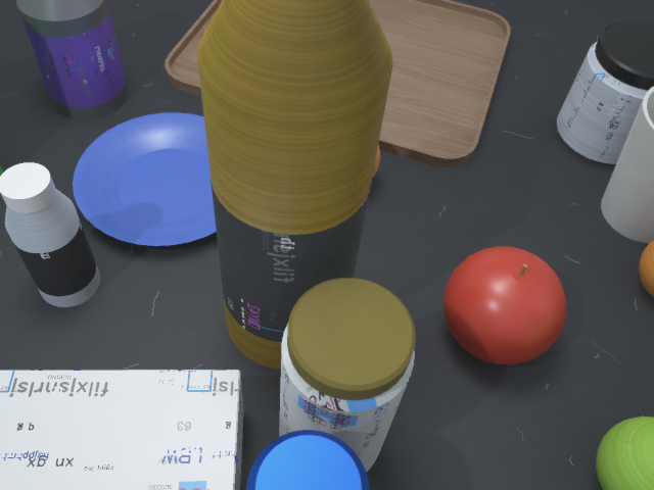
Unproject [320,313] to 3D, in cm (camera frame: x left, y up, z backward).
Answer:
(0.3, -3.4, -31.3)

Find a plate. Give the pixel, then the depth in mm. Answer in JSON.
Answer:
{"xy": [148, 181], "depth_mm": 539}

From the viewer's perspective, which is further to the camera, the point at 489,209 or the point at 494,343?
the point at 489,209

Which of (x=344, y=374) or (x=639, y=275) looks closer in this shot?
(x=344, y=374)

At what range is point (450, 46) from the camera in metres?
0.68

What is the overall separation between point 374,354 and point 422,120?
358 mm

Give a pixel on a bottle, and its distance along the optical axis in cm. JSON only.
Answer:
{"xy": [48, 236], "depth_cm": 40.5}

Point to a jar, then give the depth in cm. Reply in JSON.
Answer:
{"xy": [345, 363], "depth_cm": 29.8}

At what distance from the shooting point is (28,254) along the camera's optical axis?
0.42 meters

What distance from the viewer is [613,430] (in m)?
0.40

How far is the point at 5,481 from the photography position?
33.3 cm

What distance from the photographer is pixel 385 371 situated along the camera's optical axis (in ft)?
0.97

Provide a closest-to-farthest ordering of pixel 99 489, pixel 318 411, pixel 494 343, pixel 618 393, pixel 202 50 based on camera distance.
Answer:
pixel 202 50 < pixel 318 411 < pixel 99 489 < pixel 494 343 < pixel 618 393

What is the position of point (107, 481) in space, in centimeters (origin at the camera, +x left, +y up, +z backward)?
(11.5, -12.4, -33.7)

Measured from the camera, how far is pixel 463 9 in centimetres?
71.9

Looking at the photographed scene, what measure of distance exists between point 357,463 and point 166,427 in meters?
0.13

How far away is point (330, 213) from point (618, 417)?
27.3 cm

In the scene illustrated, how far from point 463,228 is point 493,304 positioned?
5.37 inches

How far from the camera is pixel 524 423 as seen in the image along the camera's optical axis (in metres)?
0.44

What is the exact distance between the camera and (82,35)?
0.52 meters
